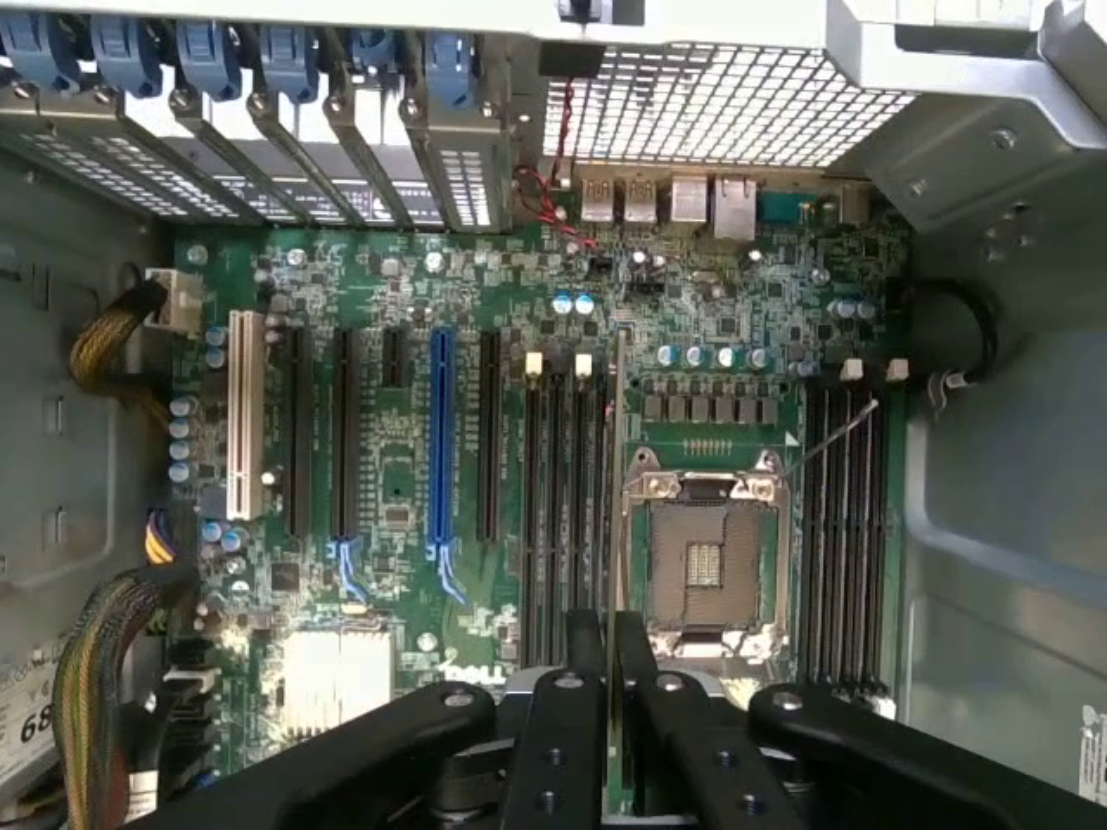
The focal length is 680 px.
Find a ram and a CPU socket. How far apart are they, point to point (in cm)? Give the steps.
Ram: pixel (578, 486), depth ≈ 29.6 cm
CPU socket: pixel (708, 554), depth ≈ 30.1 cm
Offset across the image ≈ 6.5 cm
Depth offset = 30.1 − 29.6 = 0.5 cm
Total distance = √(offset across the image² + depth offset²) = √(6.5² + 0.5²) = 6.5 cm
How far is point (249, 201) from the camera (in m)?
0.257
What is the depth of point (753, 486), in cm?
30.0
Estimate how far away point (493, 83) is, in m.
0.181
